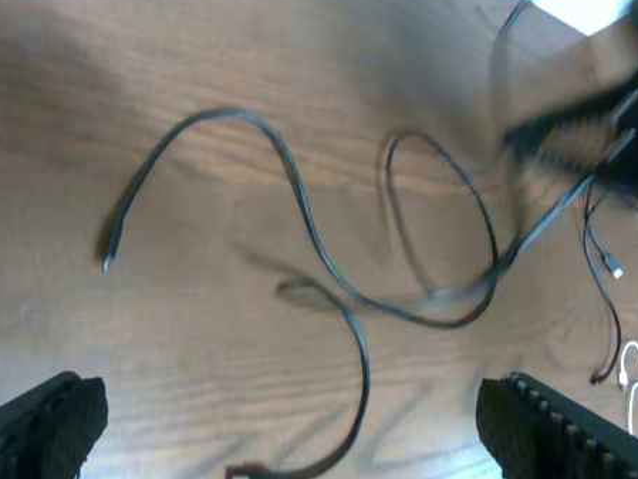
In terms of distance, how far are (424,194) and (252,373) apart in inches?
10.60

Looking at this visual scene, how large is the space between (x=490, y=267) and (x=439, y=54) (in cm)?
26.4

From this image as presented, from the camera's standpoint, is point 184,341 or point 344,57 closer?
point 184,341

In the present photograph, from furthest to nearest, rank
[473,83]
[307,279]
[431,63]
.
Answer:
[473,83], [431,63], [307,279]

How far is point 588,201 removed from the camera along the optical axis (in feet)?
2.475

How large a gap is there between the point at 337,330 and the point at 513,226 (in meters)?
0.325

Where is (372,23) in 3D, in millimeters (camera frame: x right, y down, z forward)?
(57, -232, 497)

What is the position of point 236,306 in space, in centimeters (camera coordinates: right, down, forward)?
(-5.9, 4.8, 32.8)

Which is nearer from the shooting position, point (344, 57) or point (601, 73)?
point (344, 57)

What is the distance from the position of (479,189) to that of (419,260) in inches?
6.13

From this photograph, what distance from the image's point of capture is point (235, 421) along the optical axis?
309 millimetres

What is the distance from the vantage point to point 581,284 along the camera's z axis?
67.7 centimetres

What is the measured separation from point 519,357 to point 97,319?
1.508 ft

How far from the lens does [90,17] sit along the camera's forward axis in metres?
0.302

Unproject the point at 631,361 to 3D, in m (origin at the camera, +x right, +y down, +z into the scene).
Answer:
(0.476, 0.187, 0.726)

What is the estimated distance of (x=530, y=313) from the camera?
573 millimetres

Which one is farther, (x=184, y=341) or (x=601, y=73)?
(x=601, y=73)

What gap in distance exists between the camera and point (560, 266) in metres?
0.649

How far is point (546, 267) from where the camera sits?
2.044 ft

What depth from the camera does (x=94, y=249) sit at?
27.5 centimetres

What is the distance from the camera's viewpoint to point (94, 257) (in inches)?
10.80

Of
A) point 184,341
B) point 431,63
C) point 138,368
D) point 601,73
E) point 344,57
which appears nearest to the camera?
point 138,368

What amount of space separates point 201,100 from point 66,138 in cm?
10.4
